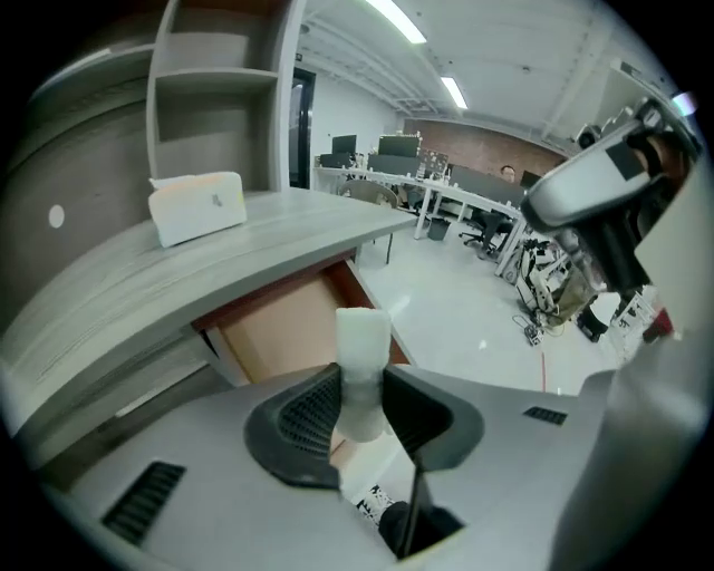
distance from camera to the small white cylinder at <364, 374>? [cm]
~10cm
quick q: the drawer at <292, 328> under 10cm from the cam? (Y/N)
N
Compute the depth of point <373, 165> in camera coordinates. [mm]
~1987mm
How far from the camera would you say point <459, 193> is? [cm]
~147cm
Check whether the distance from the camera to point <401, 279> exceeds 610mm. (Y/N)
Y
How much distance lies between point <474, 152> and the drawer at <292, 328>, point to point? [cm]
~480cm
